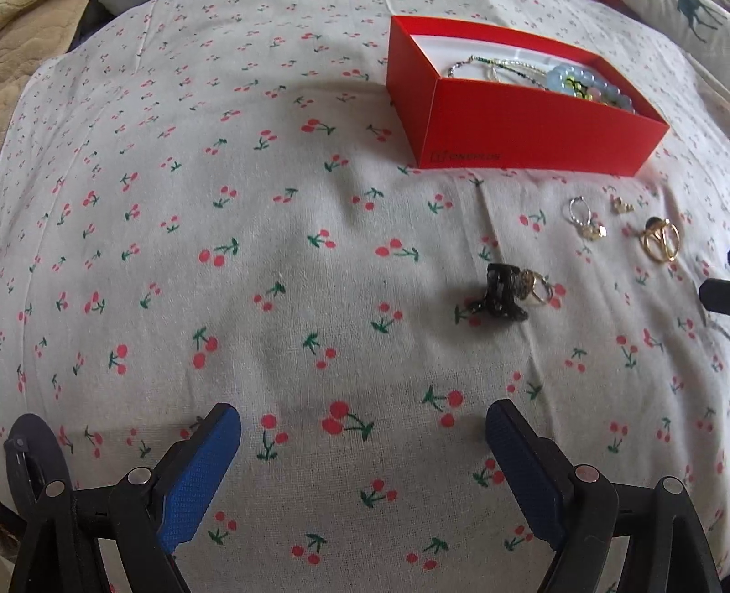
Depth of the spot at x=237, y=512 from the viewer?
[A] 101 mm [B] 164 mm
[A] 101 mm

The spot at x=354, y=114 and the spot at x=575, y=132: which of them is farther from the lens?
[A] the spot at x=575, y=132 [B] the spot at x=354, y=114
[B] the spot at x=354, y=114

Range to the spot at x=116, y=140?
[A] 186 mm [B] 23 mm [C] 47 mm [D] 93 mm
[A] 186 mm

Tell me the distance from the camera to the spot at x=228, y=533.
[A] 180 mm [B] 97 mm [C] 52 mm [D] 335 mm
[B] 97 mm

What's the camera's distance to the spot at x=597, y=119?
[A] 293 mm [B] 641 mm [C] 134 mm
[C] 134 mm

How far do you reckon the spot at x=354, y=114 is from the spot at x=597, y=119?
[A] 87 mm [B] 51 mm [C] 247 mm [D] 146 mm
[D] 146 mm

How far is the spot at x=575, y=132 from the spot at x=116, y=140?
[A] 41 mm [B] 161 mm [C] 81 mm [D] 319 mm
[D] 319 mm

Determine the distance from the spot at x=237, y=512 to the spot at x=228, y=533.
10 mm

